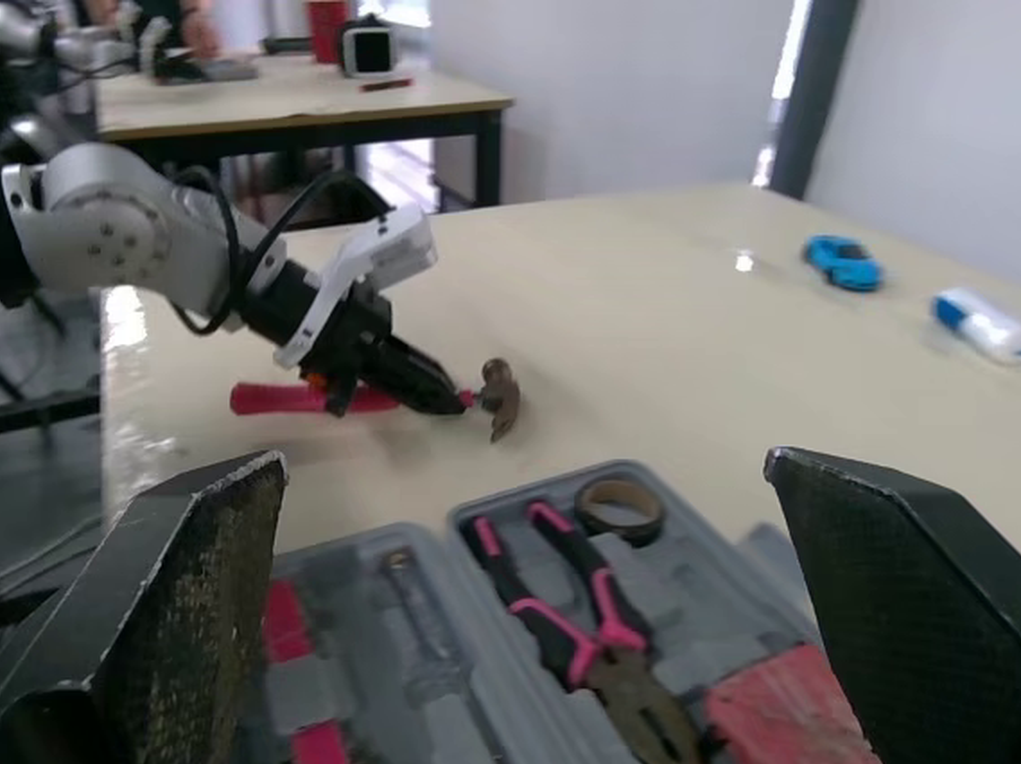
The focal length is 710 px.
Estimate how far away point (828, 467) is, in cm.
8.8
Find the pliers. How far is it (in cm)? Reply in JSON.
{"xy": [605, 662], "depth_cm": 27.8}
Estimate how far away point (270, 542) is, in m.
0.096
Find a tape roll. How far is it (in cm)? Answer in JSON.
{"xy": [616, 506], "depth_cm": 36.3}
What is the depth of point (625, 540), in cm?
33.7
